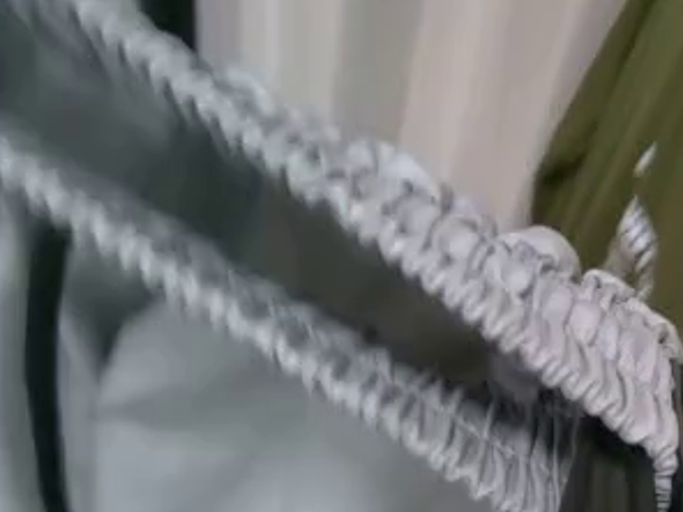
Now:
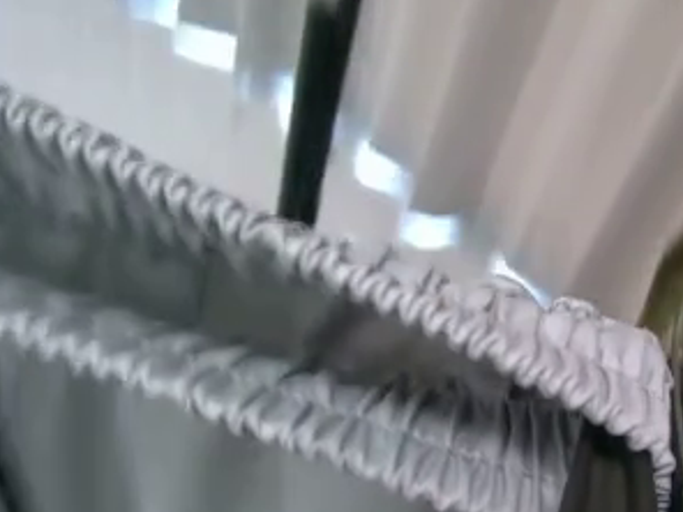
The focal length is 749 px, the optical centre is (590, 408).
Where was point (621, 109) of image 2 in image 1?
[524, 35]
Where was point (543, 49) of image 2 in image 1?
out of view
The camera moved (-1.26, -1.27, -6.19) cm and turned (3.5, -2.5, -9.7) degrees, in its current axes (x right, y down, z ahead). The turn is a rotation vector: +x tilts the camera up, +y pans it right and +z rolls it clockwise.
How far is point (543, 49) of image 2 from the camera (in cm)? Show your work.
In image 1: out of view, so can't triangulate
Estimated depth ≈ 135.0 cm
